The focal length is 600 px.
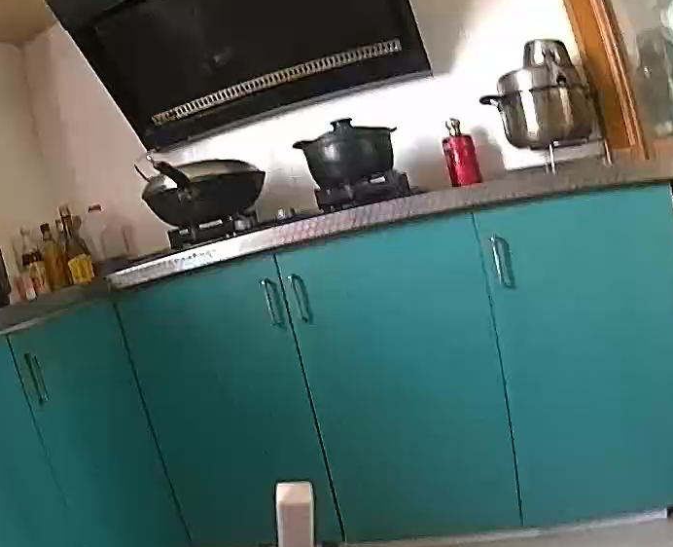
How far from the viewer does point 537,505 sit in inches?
47.73

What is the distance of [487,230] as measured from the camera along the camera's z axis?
116.2 centimetres

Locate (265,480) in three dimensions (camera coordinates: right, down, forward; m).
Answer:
(-0.168, 0.483, 1.340)

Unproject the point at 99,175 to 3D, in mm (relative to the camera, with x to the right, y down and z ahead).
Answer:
(-777, -356, 1887)

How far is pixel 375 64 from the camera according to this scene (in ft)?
5.25

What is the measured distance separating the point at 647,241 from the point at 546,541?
696mm

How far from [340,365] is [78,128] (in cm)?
129.9

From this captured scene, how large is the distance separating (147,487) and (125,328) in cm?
38.4

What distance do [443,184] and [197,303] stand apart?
768 millimetres

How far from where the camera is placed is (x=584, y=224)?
1.12m

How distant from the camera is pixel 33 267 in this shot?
1.66m

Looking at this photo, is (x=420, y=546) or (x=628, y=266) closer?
(x=628, y=266)

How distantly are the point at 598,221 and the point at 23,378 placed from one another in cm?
115.7

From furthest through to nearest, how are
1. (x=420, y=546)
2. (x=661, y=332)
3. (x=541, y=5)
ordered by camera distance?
(x=541, y=5), (x=420, y=546), (x=661, y=332)

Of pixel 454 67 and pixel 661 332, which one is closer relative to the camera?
pixel 661 332

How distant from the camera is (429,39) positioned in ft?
5.39

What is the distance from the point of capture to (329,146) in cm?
143.5

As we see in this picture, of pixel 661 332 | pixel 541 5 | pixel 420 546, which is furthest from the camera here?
pixel 541 5

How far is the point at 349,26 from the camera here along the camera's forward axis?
1.54 metres

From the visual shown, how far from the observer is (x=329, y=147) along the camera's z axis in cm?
143.4

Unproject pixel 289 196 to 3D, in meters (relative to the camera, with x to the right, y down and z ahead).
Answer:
(-0.135, -0.230, 1.754)

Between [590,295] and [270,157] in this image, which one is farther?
[270,157]

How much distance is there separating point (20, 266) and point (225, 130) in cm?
75.5
